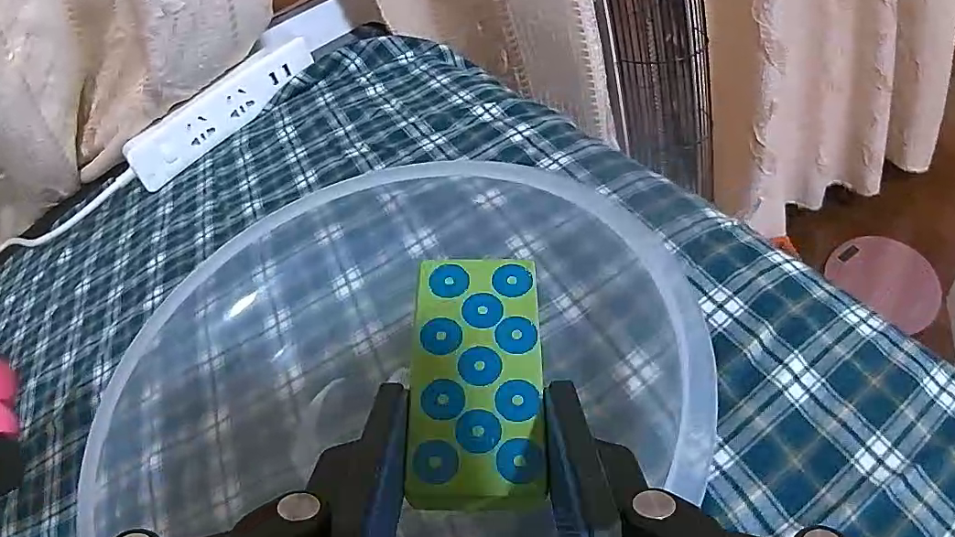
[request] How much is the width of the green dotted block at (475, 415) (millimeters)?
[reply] 28
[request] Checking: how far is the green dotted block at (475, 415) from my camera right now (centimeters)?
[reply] 11.3
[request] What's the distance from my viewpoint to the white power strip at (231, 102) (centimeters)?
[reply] 43.5
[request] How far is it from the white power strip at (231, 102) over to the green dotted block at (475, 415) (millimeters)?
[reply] 417
